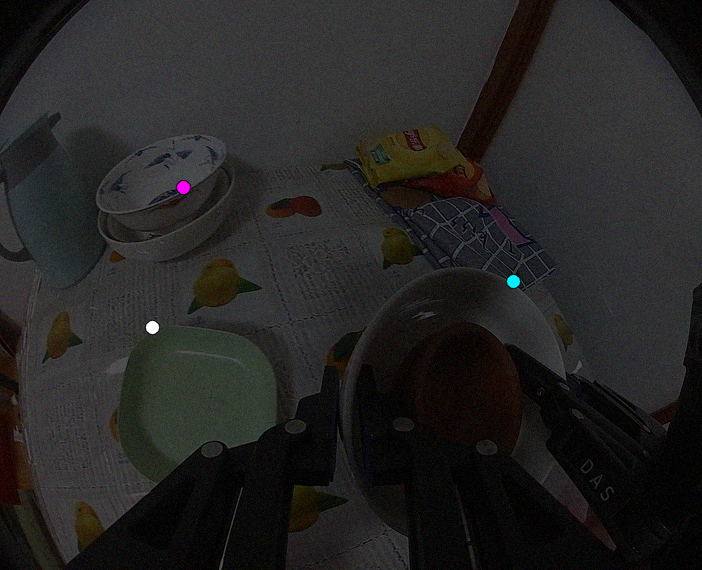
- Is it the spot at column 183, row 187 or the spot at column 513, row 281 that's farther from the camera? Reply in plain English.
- My answer is the spot at column 513, row 281.
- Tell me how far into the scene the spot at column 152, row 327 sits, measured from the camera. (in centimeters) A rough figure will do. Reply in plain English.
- I'd say 24 cm.
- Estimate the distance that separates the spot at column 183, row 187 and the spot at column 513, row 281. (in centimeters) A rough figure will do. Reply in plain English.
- Roughly 53 cm.
